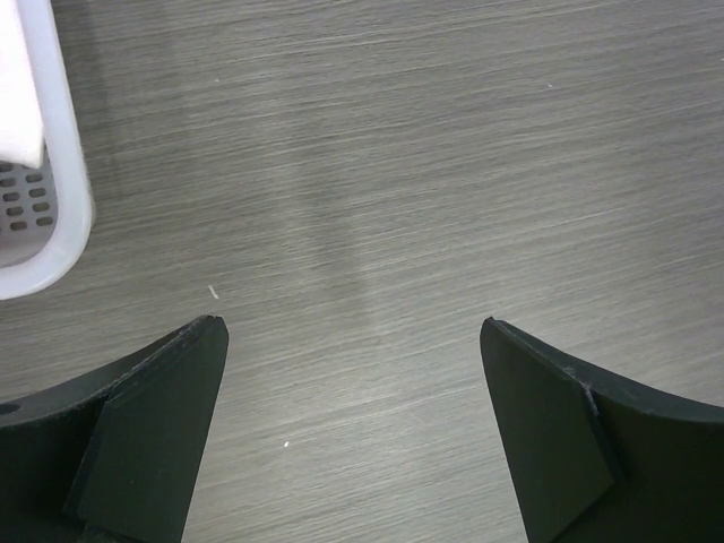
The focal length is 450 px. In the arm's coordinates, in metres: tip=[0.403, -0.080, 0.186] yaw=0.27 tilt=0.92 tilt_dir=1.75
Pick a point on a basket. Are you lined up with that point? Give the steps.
Basket: pixel (46, 206)
Going straight down, the gripper lands at: (327, 308)
Gap right in the picture ≈ -0.184 m
Gap up in the picture ≈ 0.066 m
Picture right, in the arm's axes = (cos(yaw), sin(yaw)) = (cos(0.27), sin(0.27)) = (0.964, 0.267)
Picture up, in the arm's axes = (-sin(yaw), cos(yaw)) = (-0.267, 0.964)
Move = gap right · picture right + gap up · picture up = -0.184 · (0.964, 0.267) + 0.066 · (-0.267, 0.964) = (-0.195, 0.014) m
Goal = tip + move = (0.403, -0.080) + (-0.195, 0.014) = (0.208, -0.066) m
Distance to move = √((-0.195)² + 0.014²) = 0.196 m
Lined up (within 0.02 m)? 0.196 ≥ 0.02, so no
